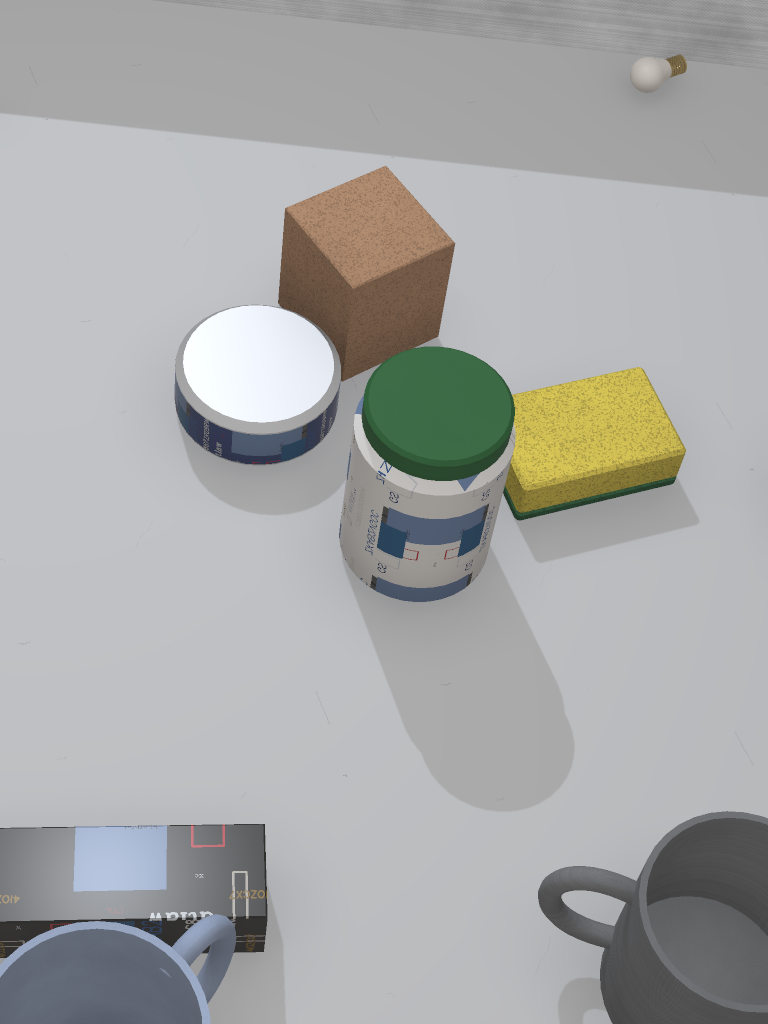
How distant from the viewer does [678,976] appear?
2.457 ft

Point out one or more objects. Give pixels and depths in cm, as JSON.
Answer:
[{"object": "sponge", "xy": [589, 444], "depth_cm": 96.7}]

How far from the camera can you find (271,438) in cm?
95.4

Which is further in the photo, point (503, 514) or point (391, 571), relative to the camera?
point (503, 514)

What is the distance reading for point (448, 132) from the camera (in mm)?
1129

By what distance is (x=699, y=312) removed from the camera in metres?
1.07

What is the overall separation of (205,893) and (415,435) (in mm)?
220

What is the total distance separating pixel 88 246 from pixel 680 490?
13.80 inches

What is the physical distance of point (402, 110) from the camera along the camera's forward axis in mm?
1136

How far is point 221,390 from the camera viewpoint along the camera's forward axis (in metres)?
0.96

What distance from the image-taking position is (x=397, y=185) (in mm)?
994

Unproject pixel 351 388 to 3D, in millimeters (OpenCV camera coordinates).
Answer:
(-17, -66, 1011)

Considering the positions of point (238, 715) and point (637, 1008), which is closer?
point (637, 1008)

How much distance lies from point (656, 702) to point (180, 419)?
11.08 inches

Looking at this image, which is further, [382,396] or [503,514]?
[503,514]

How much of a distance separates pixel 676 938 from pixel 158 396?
0.38m

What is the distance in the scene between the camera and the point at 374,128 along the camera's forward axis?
112.5cm

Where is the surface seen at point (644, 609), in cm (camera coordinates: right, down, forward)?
(13.0, 4.9, 94.8)
